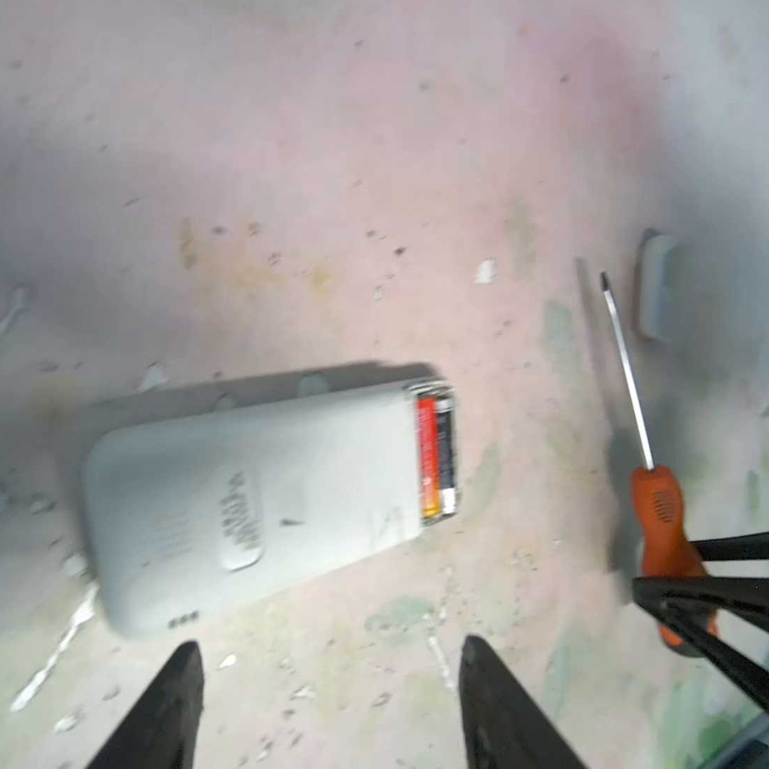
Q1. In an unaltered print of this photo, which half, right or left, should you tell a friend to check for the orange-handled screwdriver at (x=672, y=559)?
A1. right

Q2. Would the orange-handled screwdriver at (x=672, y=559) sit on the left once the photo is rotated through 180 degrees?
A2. yes

